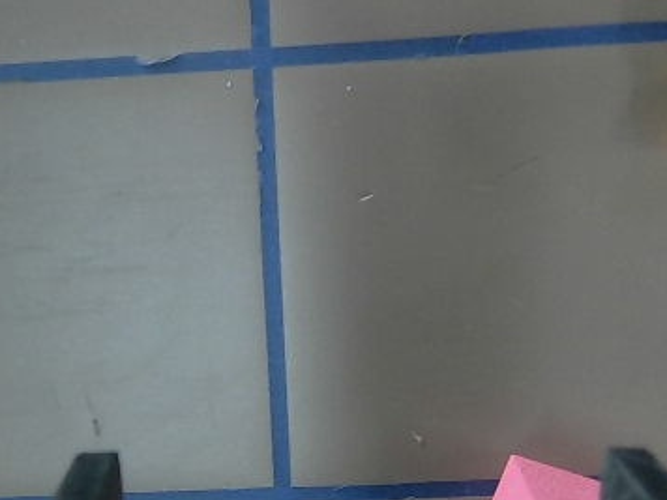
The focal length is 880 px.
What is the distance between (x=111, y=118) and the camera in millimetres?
448

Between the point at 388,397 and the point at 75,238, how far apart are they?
0.188 meters

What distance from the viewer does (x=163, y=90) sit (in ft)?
1.460

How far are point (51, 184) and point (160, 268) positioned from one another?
0.072m

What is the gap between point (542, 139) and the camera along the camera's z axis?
450mm

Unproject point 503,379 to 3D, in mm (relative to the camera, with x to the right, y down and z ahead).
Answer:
(91, 70, 474)

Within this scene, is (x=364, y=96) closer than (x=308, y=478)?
Yes

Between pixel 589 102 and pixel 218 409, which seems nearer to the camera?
pixel 589 102

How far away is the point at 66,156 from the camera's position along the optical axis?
451 millimetres

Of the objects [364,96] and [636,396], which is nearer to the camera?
[364,96]

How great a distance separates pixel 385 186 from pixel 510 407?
139 millimetres

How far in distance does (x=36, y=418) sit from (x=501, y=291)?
10.36 inches

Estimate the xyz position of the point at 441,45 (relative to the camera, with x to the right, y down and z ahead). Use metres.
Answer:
(0.054, -0.102, 0.441)

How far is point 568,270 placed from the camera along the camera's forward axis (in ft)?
1.520

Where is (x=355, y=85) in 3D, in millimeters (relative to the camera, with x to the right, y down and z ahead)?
(11, -83, 445)

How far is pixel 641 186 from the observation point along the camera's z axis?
455 mm

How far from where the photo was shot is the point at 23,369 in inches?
18.65

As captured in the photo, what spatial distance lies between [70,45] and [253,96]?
9.6 cm

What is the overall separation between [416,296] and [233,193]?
4.36 inches

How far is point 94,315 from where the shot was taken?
0.468 meters

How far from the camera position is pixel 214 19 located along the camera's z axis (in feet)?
1.438
